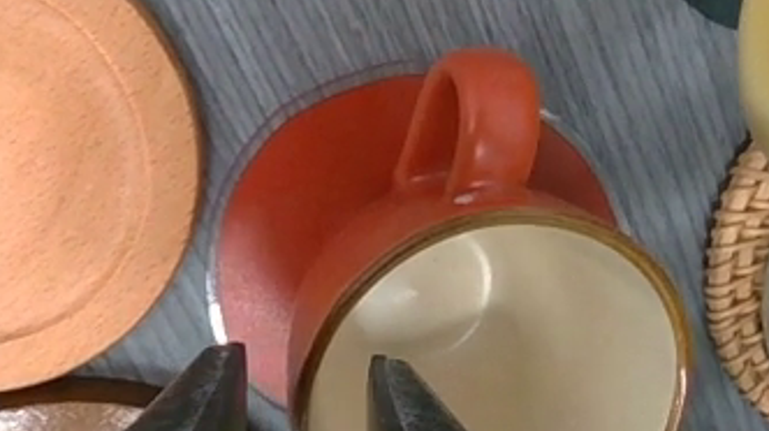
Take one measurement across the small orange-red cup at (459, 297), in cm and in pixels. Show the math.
Physical size ~ 5.8 cm
Edges: (290, 322), (659, 268)
Size in pixels = sqrt((659 - 290)**2 + (322 - 268)**2) = 373 px
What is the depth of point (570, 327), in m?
0.176
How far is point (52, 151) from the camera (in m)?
0.182
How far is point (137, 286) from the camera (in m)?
0.193
